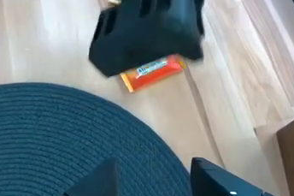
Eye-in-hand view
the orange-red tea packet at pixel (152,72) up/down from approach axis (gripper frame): Up by 0.6cm.
